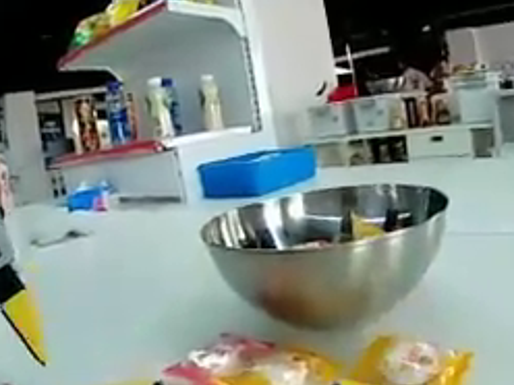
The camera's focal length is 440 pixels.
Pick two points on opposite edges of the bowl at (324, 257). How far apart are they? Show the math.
Real size ~ 15.6 cm
Edges: (217, 269), (438, 247)
Size in the image = sqrt((438 - 217)**2 + (269 - 247)**2) = 222 px
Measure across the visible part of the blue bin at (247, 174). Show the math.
Real size ~ 31.3 cm
Edges: (201, 185), (315, 162)
Size in the image = sqrt((315 - 201)**2 + (185 - 162)**2) = 116 px
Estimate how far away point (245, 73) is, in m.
1.317
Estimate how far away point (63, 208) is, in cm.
141.2
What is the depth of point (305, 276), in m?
0.265
